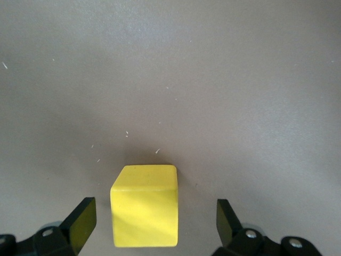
Q1. The block at x=144, y=206 sideways from the fingers: how far? Tell me briefly.
A1. Roughly 0.9 cm left.

